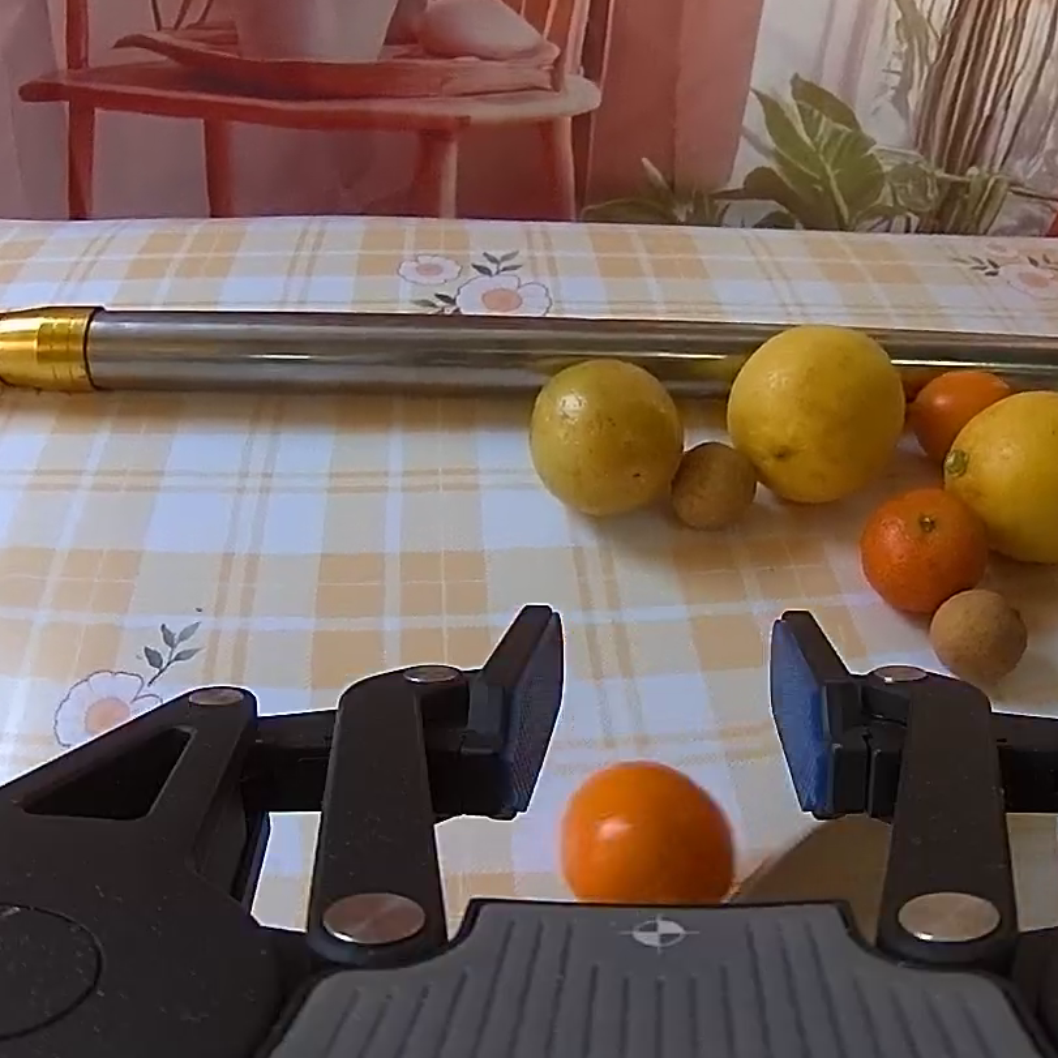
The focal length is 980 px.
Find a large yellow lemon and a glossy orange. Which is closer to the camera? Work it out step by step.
Large yellow lemon: at (819, 397), depth: about 29.0 cm
Glossy orange: at (950, 397), depth: about 33.3 cm
Compare the depths: 29.0 < 33.3
Closer to the camera: large yellow lemon
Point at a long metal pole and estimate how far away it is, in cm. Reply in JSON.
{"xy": [59, 345], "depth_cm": 29.6}
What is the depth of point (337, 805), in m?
0.074
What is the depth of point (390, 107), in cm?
69.4
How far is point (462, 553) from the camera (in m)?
0.282
